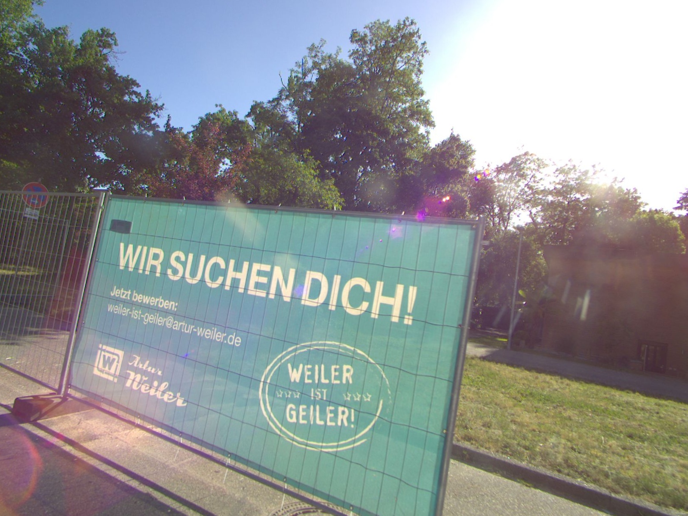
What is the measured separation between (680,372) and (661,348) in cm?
204

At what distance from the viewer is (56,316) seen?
9012 millimetres

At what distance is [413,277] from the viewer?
103 inches

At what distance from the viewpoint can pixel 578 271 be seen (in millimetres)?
20254

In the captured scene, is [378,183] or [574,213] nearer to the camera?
[378,183]

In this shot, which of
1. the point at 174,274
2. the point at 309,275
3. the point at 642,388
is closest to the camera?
the point at 309,275

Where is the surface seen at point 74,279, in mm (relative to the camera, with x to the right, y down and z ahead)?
(-9964, 766, 15408)

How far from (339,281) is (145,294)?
72.6 inches

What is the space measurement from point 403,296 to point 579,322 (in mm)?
20455

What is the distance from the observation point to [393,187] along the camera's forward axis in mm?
22590

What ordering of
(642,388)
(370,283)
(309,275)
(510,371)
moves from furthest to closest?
(642,388)
(510,371)
(309,275)
(370,283)

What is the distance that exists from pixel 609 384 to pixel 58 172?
20338 mm

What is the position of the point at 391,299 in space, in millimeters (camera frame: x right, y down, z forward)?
(300, 250, 2663)

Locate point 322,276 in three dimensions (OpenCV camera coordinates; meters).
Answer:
(-0.15, 0.12, 2.89)

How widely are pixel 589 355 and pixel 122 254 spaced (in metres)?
19.3

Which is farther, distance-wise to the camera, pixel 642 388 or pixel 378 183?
pixel 378 183

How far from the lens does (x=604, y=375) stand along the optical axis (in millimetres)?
13400

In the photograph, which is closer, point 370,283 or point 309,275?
point 370,283

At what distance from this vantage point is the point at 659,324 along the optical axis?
1856cm

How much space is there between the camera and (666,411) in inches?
333

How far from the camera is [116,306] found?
12.1ft

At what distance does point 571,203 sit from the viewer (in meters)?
44.7

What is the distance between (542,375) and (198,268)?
10366 mm
